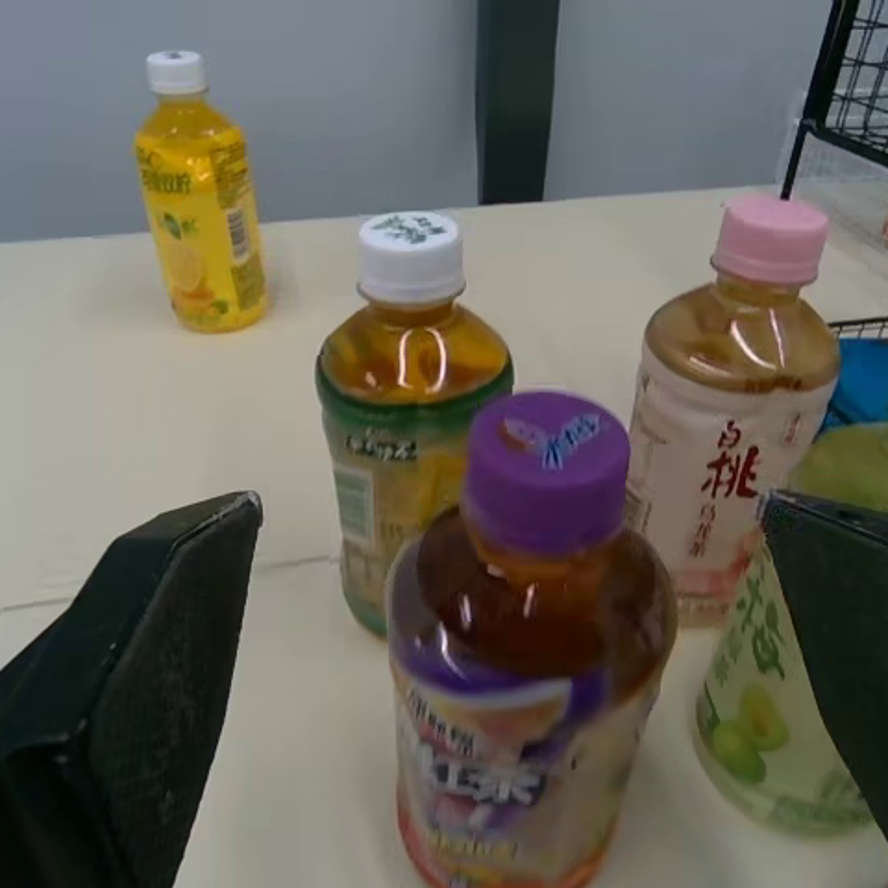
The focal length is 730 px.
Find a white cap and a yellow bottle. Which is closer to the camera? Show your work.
White cap: pixel (413, 250), depth ≈ 19.6 cm
Yellow bottle: pixel (191, 152), depth ≈ 39.5 cm
Comparison: 19.6 < 39.5
Closer to the camera: white cap
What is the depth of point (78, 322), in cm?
46.9
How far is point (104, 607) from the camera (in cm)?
6.7
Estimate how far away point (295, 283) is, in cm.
51.8
